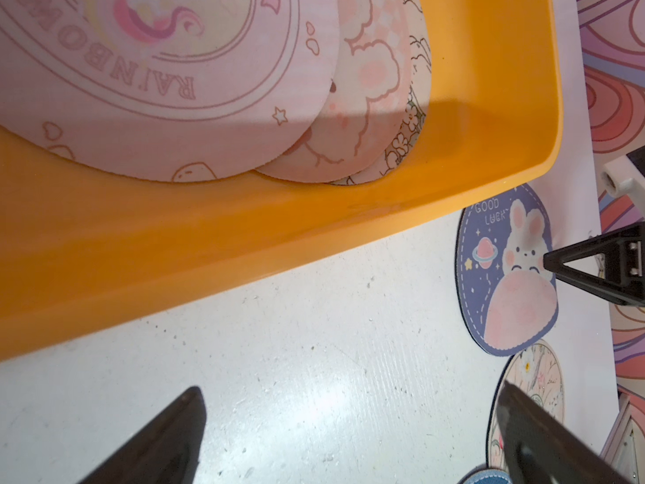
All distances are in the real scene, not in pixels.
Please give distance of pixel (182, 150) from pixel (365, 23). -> 13.7 cm
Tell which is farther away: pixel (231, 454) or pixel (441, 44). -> pixel (441, 44)
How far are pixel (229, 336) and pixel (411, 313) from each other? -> 13.2 cm
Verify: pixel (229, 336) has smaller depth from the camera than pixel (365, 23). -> yes
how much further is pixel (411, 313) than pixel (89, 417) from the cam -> 9.4 cm
